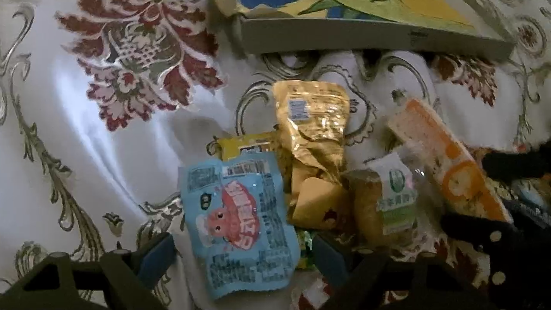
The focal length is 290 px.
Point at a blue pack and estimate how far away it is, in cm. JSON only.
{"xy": [244, 240], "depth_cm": 15.9}
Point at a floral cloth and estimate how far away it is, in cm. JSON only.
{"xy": [86, 78], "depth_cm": 18.4}
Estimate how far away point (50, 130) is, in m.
0.16
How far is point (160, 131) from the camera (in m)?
0.20
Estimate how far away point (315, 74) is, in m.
0.24
